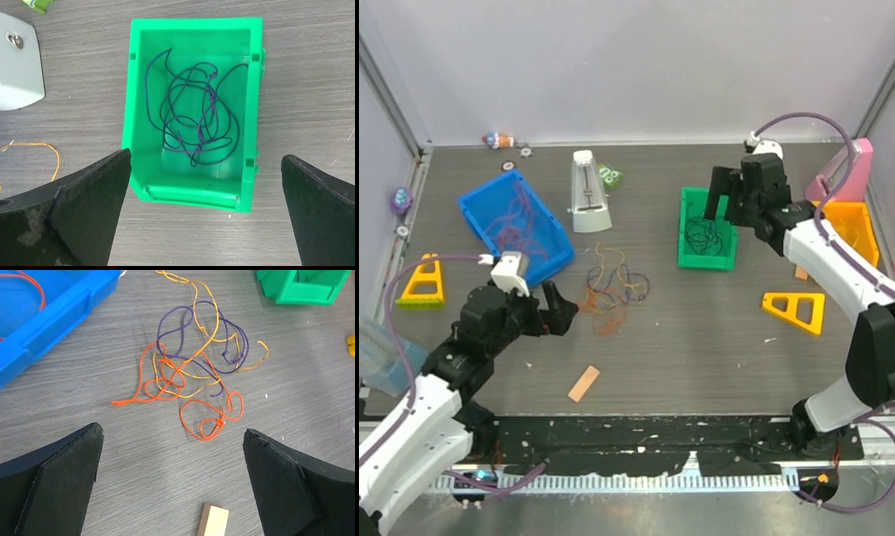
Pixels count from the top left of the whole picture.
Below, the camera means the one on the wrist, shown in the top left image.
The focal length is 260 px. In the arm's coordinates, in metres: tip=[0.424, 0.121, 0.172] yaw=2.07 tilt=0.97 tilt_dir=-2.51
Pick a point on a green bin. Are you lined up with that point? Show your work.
Green bin: at (139, 72)
Where the gripper would land, going straight down: (232, 153)
Error right in the image ≈ -0.077 m
Error up in the image ≈ 0.074 m
Image right, in the arm's axes = (cos(yaw), sin(yaw)) = (cos(2.07), sin(2.07)) = (-0.479, 0.878)
Image up, in the arm's axes = (-sin(yaw), cos(yaw)) = (-0.878, -0.479)
Move = error right × image right + error up × image up = -0.077 × (-0.479, 0.878) + 0.074 × (-0.878, -0.479) = (-0.028, -0.103) m
New position = tip + move = (0.424, 0.121) + (-0.028, -0.103) = (0.396, 0.018) m
Length of the move = √((-0.028)² + (-0.103)²) = 0.107 m
Lined up (within 0.02 m)? 0.107 ≥ 0.02, so no
